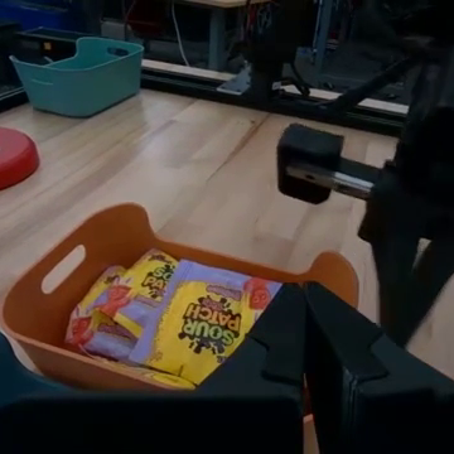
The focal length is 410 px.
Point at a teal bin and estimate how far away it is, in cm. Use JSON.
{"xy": [76, 86], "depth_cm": 62.9}
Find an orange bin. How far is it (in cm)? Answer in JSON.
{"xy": [112, 238], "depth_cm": 33.6}
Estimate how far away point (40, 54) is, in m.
2.378
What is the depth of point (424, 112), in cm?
18.8
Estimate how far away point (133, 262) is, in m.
0.348
